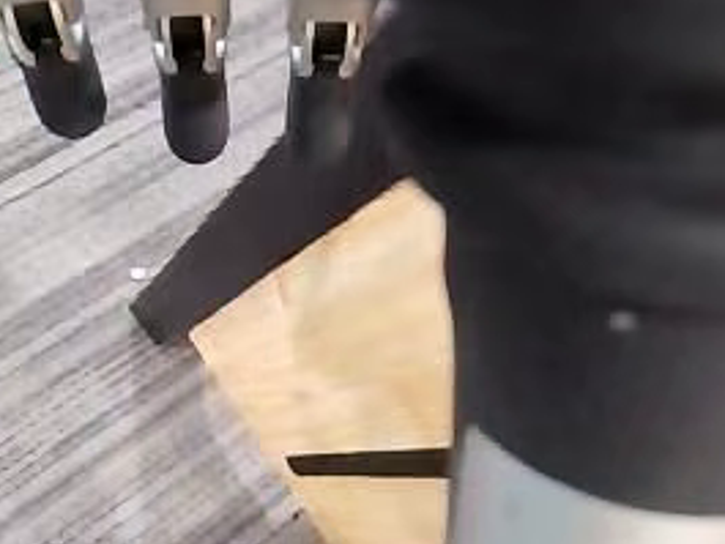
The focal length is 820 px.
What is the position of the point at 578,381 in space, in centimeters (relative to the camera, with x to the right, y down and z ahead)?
(1.8, 0.9, 7.0)

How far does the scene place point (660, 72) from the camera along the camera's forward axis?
5.6cm

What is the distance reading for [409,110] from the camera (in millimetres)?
70

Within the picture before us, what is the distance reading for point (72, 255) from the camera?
612 millimetres

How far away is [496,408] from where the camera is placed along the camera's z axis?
0.076 meters

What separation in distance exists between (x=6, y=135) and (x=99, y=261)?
11.7 cm

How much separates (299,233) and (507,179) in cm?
25.0

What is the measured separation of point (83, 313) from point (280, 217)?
1.124 feet

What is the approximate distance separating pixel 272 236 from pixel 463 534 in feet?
0.827

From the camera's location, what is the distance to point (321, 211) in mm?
290

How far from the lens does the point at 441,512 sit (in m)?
0.353

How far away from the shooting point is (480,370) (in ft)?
0.252

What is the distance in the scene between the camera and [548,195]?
0.063 m

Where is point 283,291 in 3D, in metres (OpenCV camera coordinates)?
(-0.035, 0.009, 0.361)

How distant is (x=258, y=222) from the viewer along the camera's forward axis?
0.337m

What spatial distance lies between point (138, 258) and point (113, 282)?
2.8 cm

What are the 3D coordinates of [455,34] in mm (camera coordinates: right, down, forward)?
(7, -17, 64)
